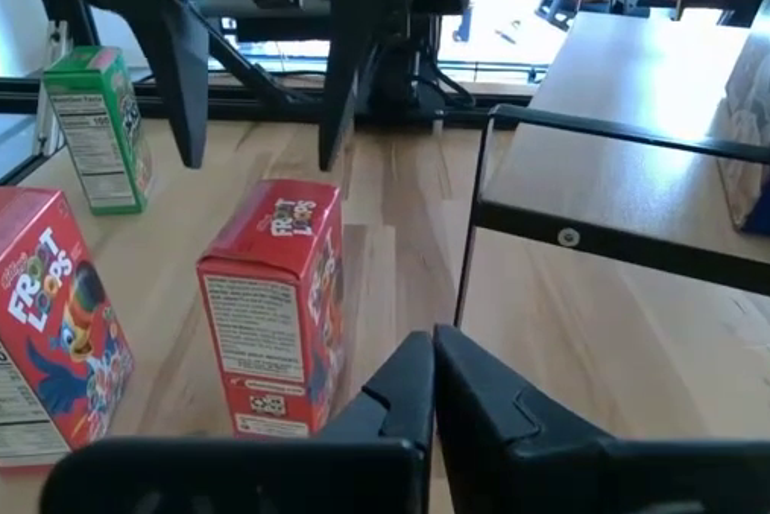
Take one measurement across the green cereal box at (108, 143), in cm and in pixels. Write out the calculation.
Real span ≈ 13.2 cm
Edge pixels: (75, 49), (133, 211)
Span in pixels = sqrt((133 - 75)^2 + (211 - 49)^2) = 172 px
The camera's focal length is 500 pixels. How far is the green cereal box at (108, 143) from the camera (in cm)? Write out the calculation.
Depth = focal length * real span / span in pixels = 500 * 13.2 / 172 = 38.4 cm
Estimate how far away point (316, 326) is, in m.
0.21
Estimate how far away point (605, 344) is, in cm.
32.7
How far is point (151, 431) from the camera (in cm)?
26.4
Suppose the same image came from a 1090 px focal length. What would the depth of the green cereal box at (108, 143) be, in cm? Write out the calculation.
Depth = focal length * real span / span in pixels = 1090 * 13.2 / 172 = 83.7 cm
